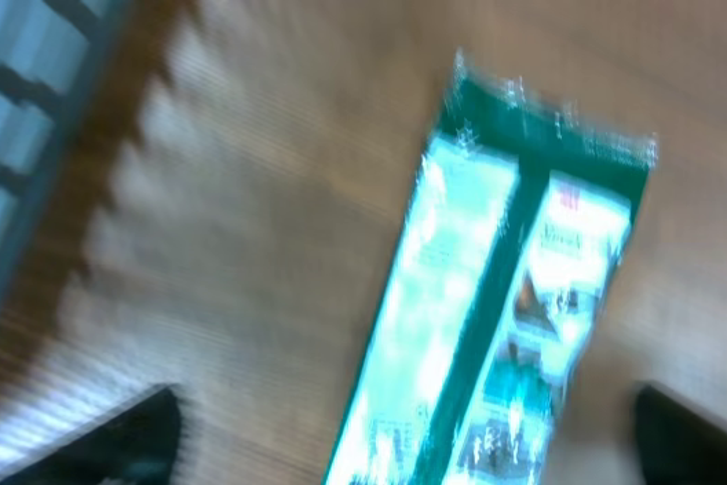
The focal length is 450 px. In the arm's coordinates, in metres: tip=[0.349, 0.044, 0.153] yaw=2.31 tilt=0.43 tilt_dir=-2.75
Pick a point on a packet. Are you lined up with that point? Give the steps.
Packet: at (533, 178)
Where the gripper would land: (365, 291)
Gap right in the picture ~ 0.095 m
Gap up in the picture ~ 0.065 m
Picture right, in the arm's axes = (cos(yaw), sin(yaw)) = (cos(2.31), sin(2.31)) = (-0.674, 0.739)
Picture up, in the arm's axes = (-sin(yaw), cos(yaw)) = (-0.739, -0.674)
Move = gap right * picture right + gap up * picture up = 0.095 * (-0.674, 0.739) + 0.065 * (-0.739, -0.674) = (-0.112, 0.026) m
New position = tip + move = (0.349, 0.044) + (-0.112, 0.026) = (0.237, 0.070) m
Distance to move = sqrt((-0.112)**2 + 0.026**2) = 0.115 m
Lined up (within 0.02 m)? 0.115 >= 0.02, so no
